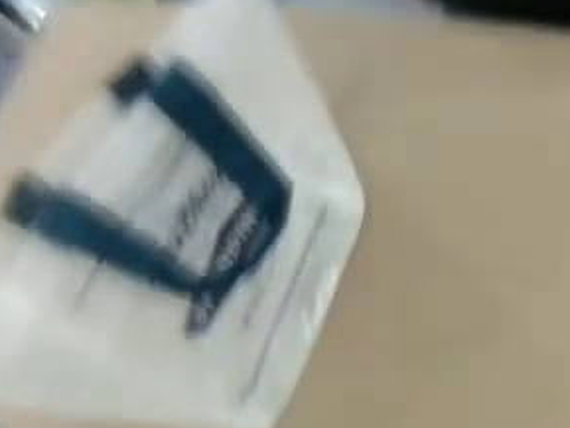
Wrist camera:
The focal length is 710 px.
Q1. The spot at pixel (245, 401) or the spot at pixel (8, 70), farther from camera?
A1. Comparing the spot at pixel (8, 70) and the spot at pixel (245, 401), the more distant object is the spot at pixel (8, 70).

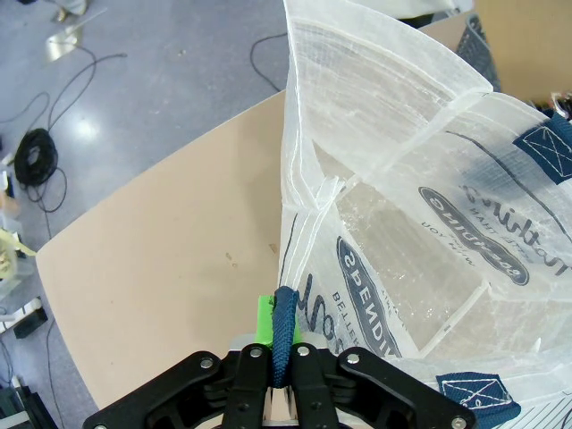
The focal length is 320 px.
Q2. The spot at pixel (213, 228) or the spot at pixel (15, 257), farther from camera?
A2. Comparing the spot at pixel (15, 257) and the spot at pixel (213, 228), the more distant object is the spot at pixel (15, 257).

